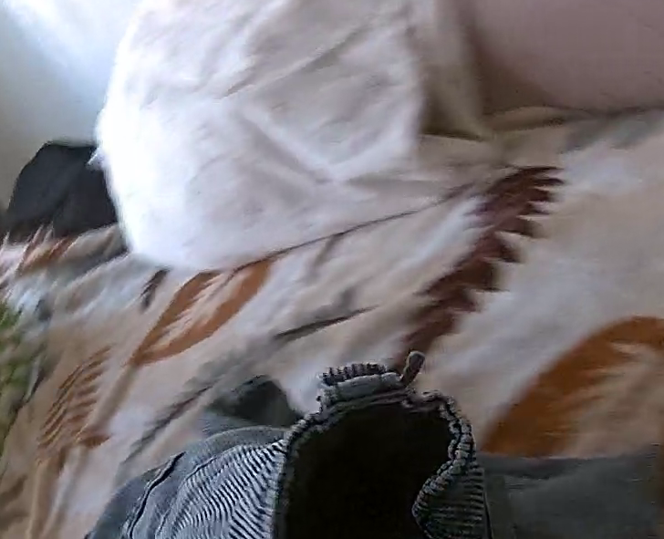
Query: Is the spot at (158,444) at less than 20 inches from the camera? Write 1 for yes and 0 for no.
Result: 1
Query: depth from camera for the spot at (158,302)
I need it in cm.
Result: About 53.9 centimeters from the camera.
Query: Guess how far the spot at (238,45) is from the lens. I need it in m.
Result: Roughly 0.417 meters from the viewpoint.
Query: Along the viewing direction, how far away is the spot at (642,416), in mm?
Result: Maybe 204 millimeters.
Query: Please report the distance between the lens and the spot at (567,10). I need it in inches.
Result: The spot at (567,10) sits about 13.5 inches away.
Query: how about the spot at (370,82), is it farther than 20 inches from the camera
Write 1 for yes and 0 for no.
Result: 0
